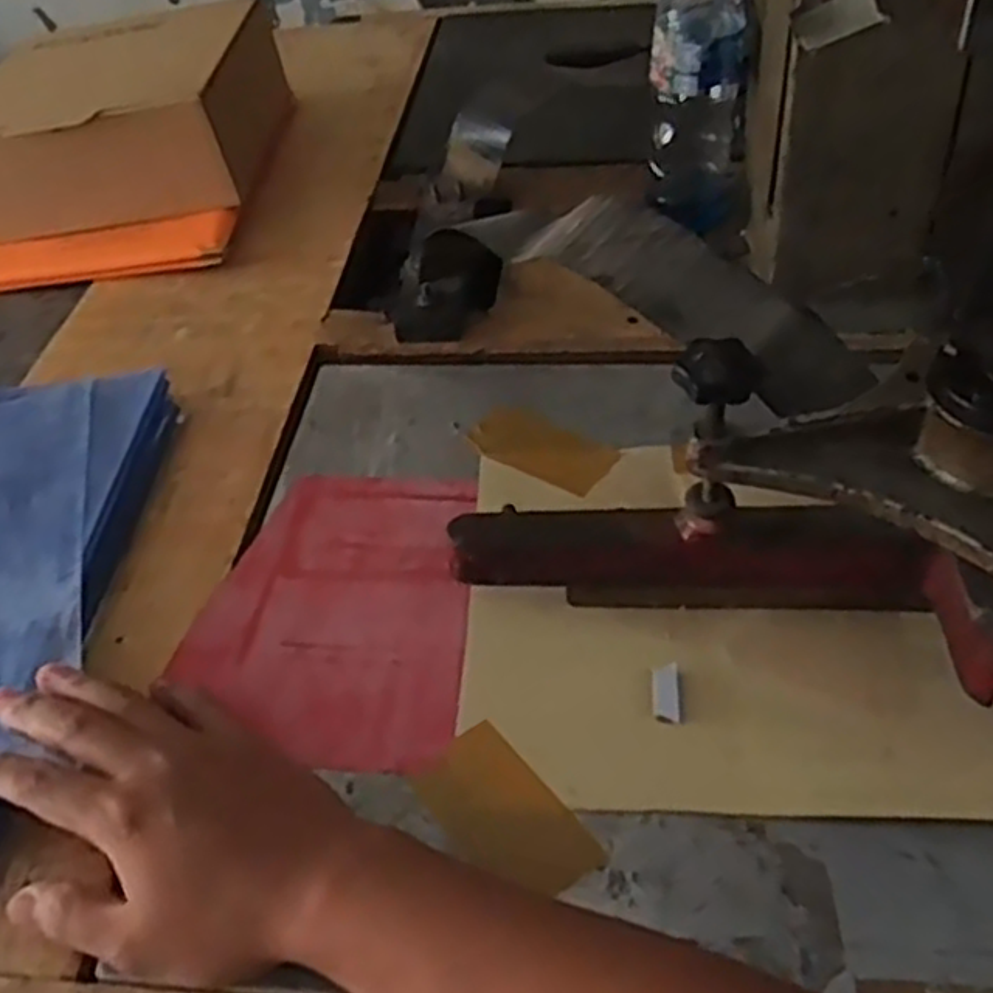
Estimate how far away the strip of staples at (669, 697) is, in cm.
46.2
